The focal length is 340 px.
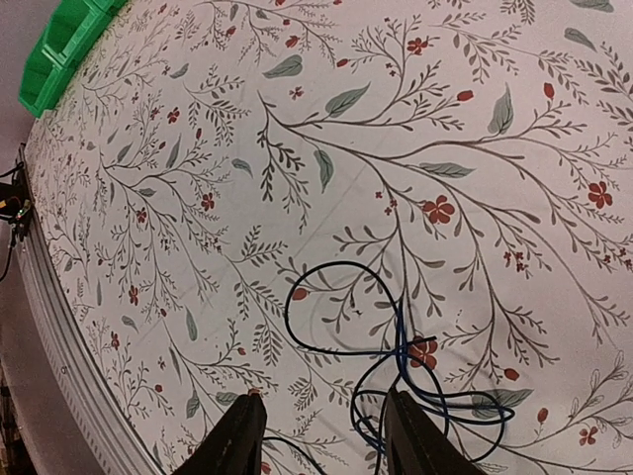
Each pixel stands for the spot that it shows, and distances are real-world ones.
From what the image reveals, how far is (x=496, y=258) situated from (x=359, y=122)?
11.1cm

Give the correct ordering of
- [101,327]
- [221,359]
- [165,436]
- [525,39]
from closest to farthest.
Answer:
1. [525,39]
2. [221,359]
3. [165,436]
4. [101,327]

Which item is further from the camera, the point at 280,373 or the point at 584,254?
the point at 280,373

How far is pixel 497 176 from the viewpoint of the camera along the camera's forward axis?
15.7cm

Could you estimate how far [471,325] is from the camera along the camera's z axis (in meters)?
0.155

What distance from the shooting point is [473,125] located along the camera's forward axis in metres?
0.164

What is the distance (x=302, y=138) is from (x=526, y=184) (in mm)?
138

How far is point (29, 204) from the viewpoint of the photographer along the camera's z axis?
0.448 meters

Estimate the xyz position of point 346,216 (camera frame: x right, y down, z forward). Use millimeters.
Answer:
(16, -11, 192)

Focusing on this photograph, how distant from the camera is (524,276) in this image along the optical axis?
14.5 cm

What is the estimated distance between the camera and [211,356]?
22.6 cm

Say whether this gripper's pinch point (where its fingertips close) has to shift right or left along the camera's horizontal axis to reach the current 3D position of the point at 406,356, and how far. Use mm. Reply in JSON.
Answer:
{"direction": "right", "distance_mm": 44}

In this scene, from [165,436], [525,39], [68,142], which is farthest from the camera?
[68,142]

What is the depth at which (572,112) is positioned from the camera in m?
0.139

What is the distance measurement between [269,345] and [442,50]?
0.214 m

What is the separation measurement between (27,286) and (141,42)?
0.454m

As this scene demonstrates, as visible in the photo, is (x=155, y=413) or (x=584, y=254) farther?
(x=155, y=413)

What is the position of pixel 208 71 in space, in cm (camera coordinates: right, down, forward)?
(-9.7, -14.5, 26.5)

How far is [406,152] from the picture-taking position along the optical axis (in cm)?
18.0

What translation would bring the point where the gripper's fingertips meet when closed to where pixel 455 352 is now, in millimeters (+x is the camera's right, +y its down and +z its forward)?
(69, 8, 63)

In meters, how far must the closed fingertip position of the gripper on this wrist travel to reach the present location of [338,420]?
0.103

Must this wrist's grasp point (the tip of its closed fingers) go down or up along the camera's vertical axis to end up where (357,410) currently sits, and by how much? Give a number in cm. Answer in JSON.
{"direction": "down", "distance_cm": 4.7}

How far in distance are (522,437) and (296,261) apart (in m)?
0.167

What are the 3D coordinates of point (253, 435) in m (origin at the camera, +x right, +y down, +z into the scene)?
(-0.019, 0.061, 0.088)

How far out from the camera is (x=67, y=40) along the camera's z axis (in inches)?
17.25

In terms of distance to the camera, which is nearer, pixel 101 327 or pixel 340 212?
pixel 340 212

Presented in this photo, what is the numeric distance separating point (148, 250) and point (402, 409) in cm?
25.7
